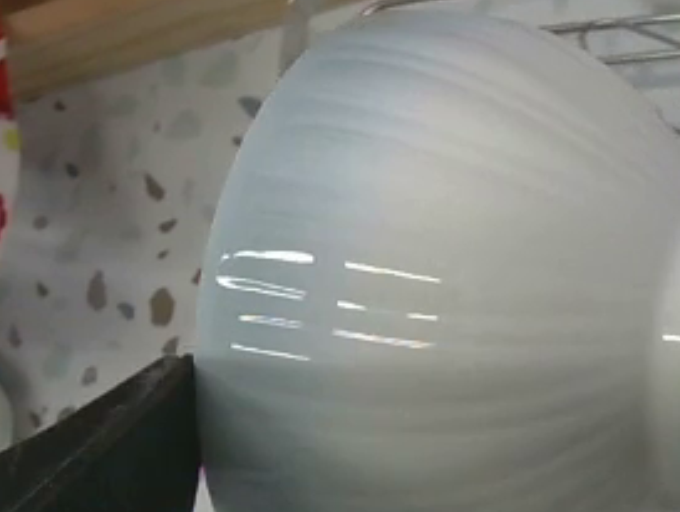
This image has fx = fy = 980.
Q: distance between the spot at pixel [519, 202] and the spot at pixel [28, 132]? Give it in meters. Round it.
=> 0.45 m
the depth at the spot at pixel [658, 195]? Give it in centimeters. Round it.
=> 14 cm
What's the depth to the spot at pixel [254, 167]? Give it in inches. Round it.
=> 6 in
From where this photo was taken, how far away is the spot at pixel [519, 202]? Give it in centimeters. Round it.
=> 13 cm
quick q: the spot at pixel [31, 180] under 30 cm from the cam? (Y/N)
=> N
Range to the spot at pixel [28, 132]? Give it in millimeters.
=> 540 mm
